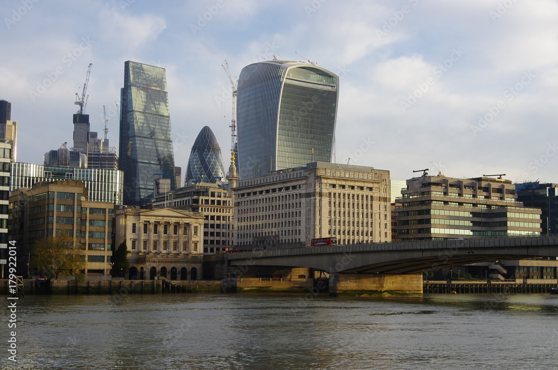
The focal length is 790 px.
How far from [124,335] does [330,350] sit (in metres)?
20.1

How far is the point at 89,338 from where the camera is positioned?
6981 cm

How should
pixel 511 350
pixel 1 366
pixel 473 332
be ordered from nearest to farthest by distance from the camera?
1. pixel 1 366
2. pixel 511 350
3. pixel 473 332

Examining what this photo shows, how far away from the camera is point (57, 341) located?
219ft

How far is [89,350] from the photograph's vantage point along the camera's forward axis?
6225 cm

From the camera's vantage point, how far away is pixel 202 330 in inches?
3115

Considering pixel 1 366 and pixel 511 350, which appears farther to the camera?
pixel 511 350

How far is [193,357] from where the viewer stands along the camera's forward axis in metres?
58.8

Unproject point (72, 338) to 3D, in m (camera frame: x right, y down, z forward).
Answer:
(-18.05, 13.42, 69.00)

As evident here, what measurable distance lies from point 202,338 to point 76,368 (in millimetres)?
19609

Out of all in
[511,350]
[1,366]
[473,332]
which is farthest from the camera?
[473,332]

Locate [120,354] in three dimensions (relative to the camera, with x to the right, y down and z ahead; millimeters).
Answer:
(-12069, 12878, 60312)

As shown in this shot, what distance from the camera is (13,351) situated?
5959 cm

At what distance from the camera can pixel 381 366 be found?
5588cm

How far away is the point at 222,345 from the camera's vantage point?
219ft

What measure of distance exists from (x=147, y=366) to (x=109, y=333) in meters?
20.5

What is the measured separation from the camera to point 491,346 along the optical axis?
67188 millimetres

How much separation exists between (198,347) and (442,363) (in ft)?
65.4

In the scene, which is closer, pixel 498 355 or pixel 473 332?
pixel 498 355

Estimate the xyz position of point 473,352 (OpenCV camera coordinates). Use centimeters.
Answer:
(1557, 1343, 6331)

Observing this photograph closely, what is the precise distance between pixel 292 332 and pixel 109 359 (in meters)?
24.0

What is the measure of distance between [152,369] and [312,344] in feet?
62.2

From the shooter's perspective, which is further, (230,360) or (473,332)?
(473,332)
